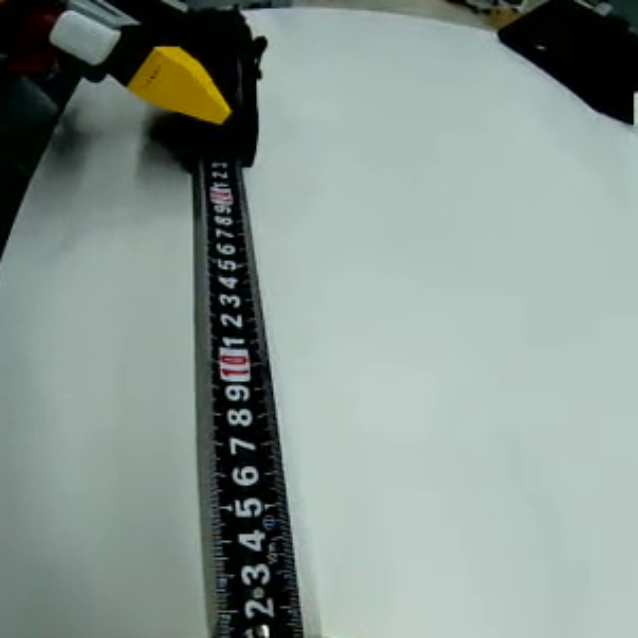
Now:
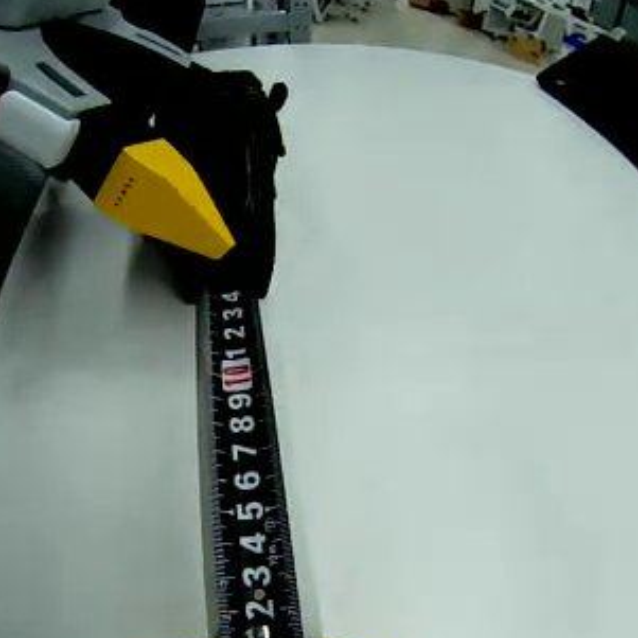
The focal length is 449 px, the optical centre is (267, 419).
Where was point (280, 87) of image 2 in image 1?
[262, 39]
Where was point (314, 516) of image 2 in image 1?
[289, 308]
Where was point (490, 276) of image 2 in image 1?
[435, 165]
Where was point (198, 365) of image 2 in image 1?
[196, 216]
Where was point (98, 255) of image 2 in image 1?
[110, 159]
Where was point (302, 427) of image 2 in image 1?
[278, 252]
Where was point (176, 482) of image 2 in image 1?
[177, 290]
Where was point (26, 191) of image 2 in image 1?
[45, 121]
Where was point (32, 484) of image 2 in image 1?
[56, 306]
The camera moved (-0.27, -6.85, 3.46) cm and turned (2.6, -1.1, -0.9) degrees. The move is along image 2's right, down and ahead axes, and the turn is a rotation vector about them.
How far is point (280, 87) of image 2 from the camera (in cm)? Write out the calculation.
Match in image 1: (262, 39)
Lens distortion: too large to triangulate
Depth ≈ 28.2 cm
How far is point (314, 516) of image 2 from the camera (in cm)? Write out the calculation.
Match in image 1: (289, 308)
Lens distortion: small
Corrected for the turn = (289, 308) rotated by (-2.6, 1.1, 0.9) degrees = (299, 330)
Shift in y = 330 − 516 = -186 px
Pixels from centre = 330 − 419 = -89 px
Depth = (focal length × move down − pixels from centre × move ahead) / shift = (449 × (-6.85) − (-89) × 3.46) / (-186) = (-3075.65 − (-307.94)) / (-186) = -2767.71 / (-186) = 14.9 cm
